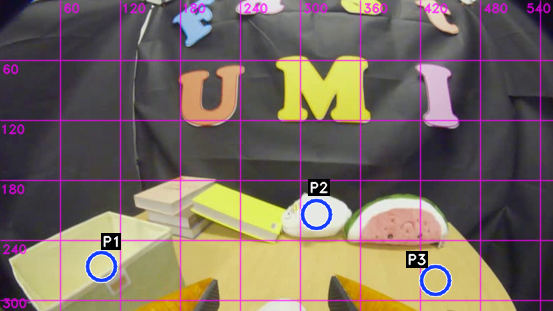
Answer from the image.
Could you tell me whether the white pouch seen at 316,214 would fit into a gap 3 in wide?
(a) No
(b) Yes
(a)
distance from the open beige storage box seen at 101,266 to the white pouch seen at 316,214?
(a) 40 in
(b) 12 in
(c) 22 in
(c)
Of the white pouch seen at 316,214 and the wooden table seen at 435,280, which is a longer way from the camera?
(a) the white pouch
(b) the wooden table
(a)
